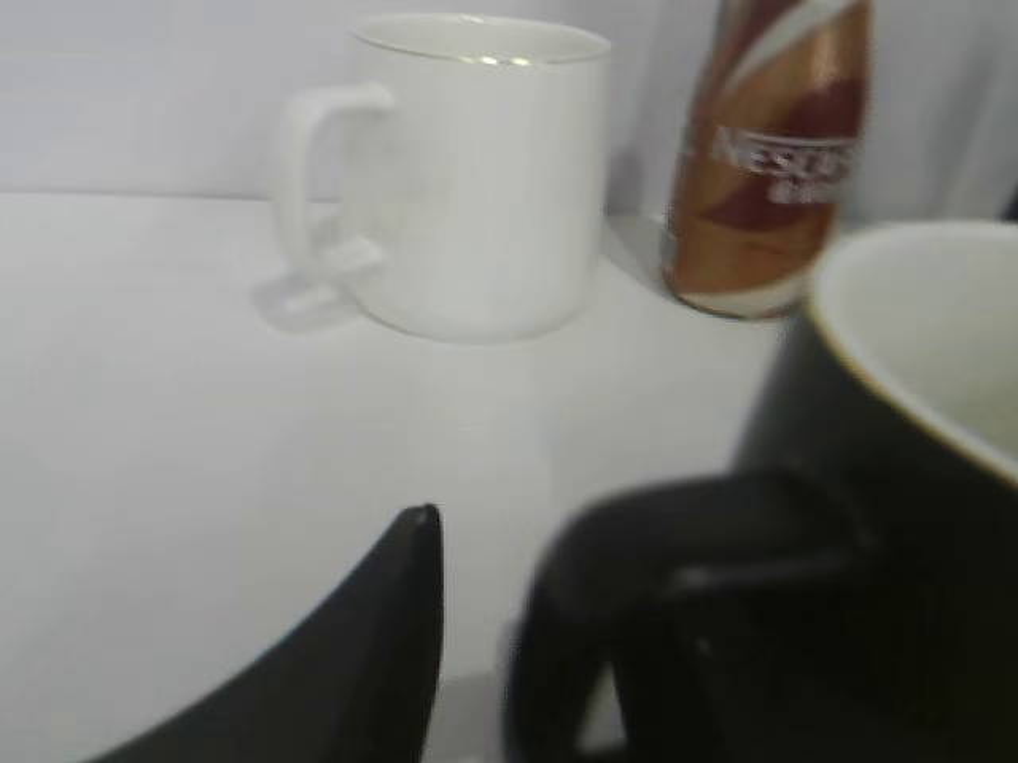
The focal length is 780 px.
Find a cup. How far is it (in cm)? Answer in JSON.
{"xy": [474, 115], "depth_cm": 21.5}
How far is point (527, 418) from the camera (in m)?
0.21
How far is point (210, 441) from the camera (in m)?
0.20
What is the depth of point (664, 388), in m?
0.23
